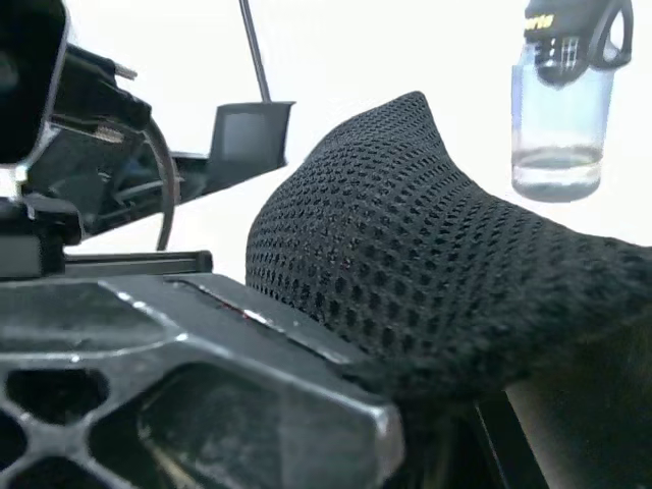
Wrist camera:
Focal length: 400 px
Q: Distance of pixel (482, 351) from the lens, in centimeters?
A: The depth is 6 centimeters.
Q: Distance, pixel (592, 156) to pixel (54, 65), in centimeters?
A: I'd say 38 centimeters.
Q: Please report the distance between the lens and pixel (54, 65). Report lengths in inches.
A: 5 inches.
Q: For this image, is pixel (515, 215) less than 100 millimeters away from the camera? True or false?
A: True.
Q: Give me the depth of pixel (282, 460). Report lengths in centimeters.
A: The camera is 5 centimeters from pixel (282, 460).
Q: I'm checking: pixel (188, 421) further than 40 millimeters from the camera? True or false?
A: True.
